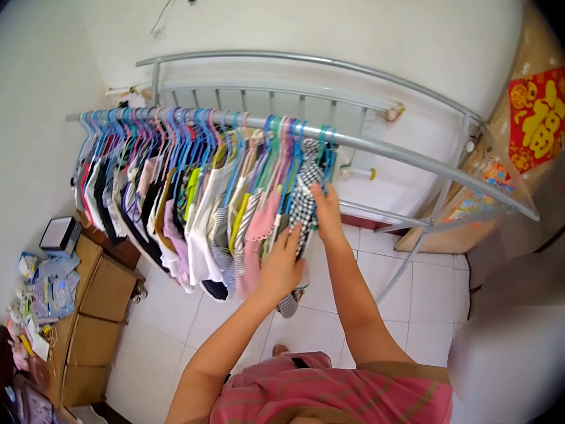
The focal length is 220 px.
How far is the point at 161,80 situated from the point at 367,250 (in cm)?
175.5

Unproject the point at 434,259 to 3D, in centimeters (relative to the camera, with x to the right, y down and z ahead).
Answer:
(127.7, 39.4, 147.3)

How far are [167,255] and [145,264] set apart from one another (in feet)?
3.728

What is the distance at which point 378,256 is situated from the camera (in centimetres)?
145.9

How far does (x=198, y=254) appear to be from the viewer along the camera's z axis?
48.9 centimetres

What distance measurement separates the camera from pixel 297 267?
16.43 inches

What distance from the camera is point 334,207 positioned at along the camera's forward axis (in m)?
0.437

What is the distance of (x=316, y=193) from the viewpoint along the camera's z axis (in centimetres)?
44.5

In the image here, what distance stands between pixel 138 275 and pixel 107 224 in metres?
0.861

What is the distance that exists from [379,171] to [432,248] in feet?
2.549

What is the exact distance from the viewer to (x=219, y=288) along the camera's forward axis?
29.04 inches

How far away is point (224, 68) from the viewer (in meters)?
0.824

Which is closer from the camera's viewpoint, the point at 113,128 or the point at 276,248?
the point at 276,248

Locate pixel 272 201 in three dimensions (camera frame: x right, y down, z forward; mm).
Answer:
(-21, -21, 461)

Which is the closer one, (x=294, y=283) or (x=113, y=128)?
(x=294, y=283)

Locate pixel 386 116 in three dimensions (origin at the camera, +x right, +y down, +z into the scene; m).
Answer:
(0.475, -0.429, 0.838)

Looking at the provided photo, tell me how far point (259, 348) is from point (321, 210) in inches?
43.62

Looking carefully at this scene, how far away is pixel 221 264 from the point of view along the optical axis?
0.513 meters

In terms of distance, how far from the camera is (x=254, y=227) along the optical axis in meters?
0.445

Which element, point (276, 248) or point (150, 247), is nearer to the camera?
point (276, 248)

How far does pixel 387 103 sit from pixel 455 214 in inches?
32.69
